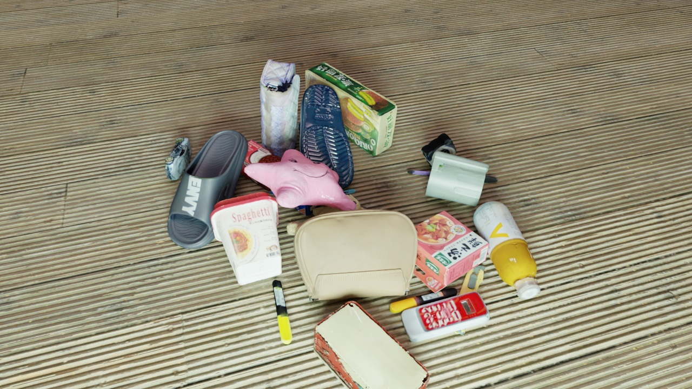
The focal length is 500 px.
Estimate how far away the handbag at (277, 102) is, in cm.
104.2
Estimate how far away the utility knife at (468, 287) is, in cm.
83.5
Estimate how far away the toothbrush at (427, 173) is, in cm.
104.7
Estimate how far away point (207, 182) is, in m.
0.896
